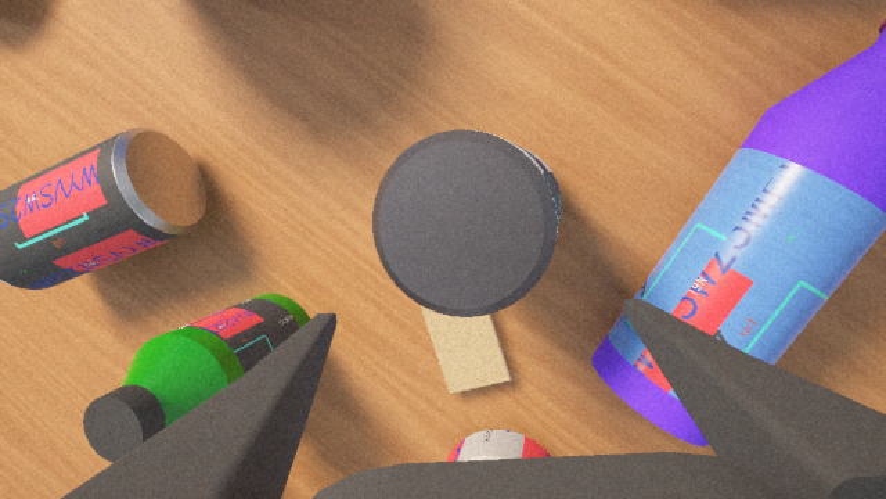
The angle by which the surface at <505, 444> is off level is 90°.
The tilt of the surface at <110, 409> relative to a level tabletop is 0°.
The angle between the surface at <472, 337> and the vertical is 90°.
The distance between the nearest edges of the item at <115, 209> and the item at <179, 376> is 50 mm.
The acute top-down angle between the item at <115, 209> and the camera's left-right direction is 20°.
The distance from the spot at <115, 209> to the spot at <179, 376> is 105 mm.
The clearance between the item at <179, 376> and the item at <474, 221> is 109 mm.
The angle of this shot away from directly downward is 16°.
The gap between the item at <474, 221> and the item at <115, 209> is 148 mm.
